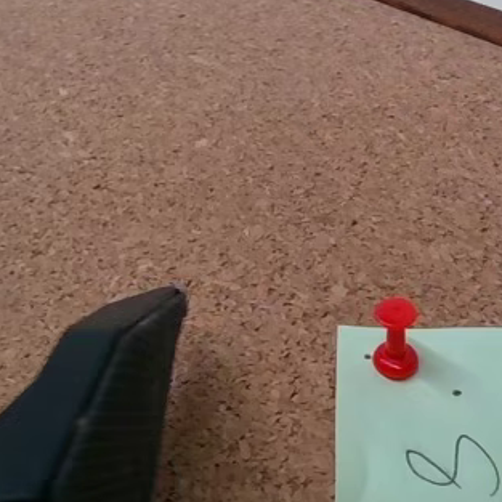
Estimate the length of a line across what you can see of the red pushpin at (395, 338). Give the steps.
True span ≈ 1.4 cm
Edge pixels: (395, 297), (395, 379)
Span in the image = 379 - 297 = 82 px
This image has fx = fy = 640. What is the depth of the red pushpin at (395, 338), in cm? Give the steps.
Distance = focal length · true span / span in the image = 640 · 1.4 / 82 = 10.9 cm
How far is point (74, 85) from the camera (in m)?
0.180
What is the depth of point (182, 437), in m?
0.098
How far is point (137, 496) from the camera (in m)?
0.077
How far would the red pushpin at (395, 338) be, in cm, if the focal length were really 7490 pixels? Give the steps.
Distance = focal length · true span / span in the image = 7490 · 1.4 / 82 = 127.9 cm
